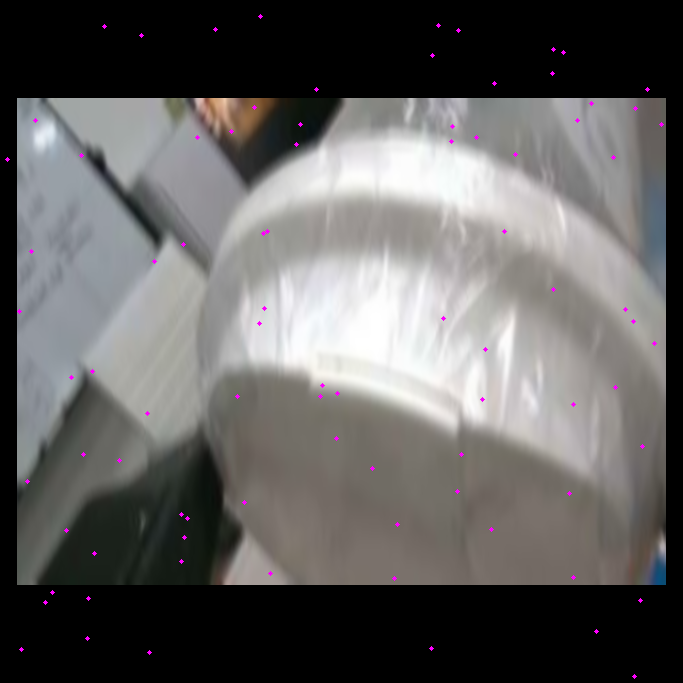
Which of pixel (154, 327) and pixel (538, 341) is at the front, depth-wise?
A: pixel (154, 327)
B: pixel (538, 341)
B: pixel (538, 341)
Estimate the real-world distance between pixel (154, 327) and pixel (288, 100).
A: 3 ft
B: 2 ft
A: 3 ft
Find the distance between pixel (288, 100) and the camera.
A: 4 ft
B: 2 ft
A: 4 ft
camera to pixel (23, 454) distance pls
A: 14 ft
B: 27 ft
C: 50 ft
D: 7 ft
D: 7 ft
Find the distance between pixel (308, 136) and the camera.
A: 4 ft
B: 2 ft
A: 4 ft
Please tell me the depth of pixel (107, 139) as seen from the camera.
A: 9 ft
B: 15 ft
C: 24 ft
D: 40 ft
A: 9 ft
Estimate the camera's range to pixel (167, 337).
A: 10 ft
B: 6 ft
B: 6 ft
